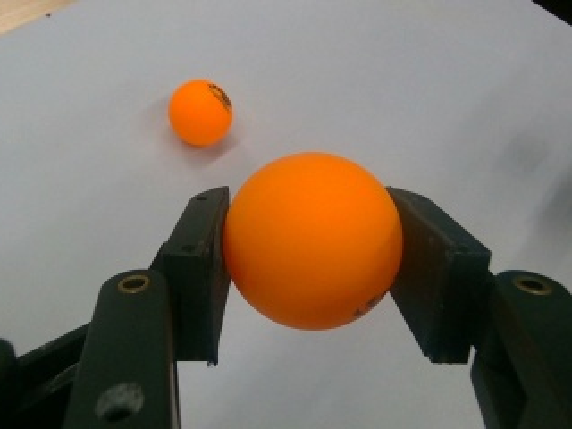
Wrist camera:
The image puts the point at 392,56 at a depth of 33.8 centimeters.
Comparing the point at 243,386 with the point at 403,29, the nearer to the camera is the point at 243,386.
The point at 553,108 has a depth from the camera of 35.4 centimeters.
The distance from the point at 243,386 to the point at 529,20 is 44.6 centimeters.
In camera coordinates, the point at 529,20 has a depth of 40.6 centimeters.
